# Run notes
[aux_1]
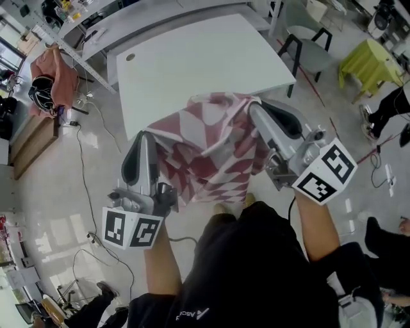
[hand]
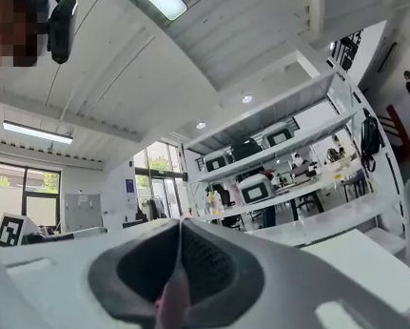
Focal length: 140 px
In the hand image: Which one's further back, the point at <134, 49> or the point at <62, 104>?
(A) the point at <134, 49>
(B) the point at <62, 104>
B
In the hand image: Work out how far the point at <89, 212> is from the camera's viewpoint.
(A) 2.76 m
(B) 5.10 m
A
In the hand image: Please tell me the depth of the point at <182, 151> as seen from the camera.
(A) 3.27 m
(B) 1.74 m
B
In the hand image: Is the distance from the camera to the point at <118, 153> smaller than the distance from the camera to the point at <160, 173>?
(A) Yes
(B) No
A
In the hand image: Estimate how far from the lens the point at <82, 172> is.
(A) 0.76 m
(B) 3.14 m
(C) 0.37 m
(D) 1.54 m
B
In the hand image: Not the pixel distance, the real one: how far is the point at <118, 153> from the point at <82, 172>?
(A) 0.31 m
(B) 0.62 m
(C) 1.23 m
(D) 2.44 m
C
